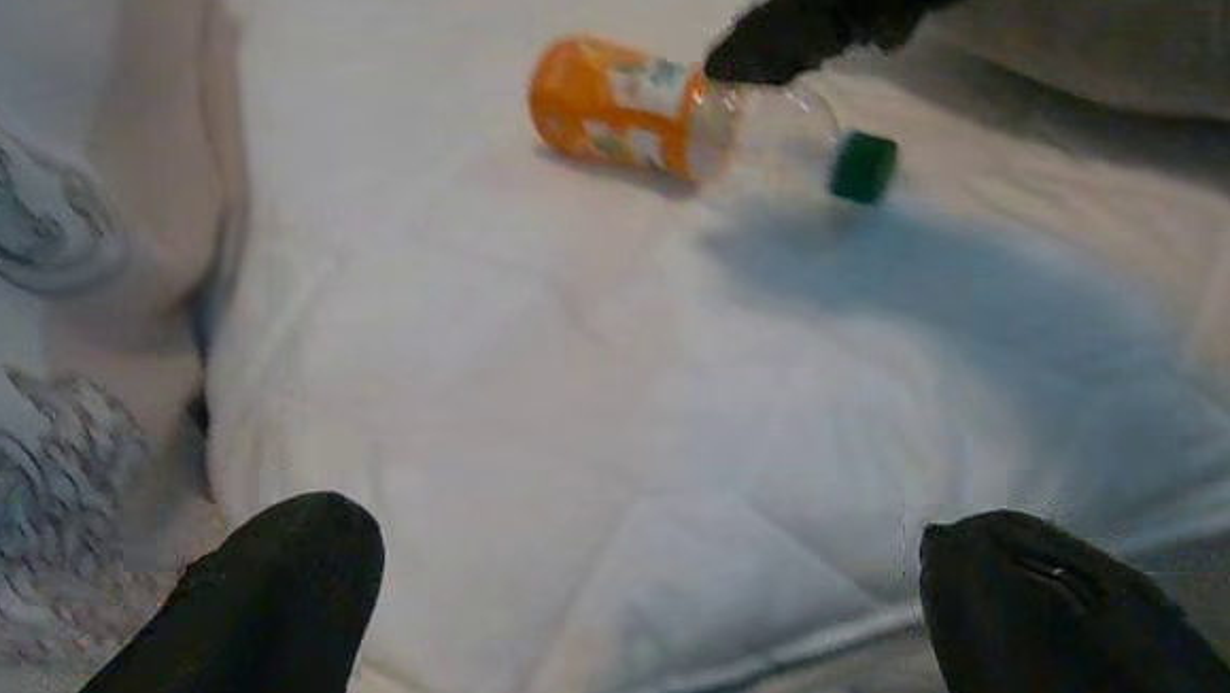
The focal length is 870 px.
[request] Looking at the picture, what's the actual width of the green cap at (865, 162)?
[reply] 0.025 m
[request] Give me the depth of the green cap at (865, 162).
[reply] 0.369 m
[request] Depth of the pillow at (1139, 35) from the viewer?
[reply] 0.350 m
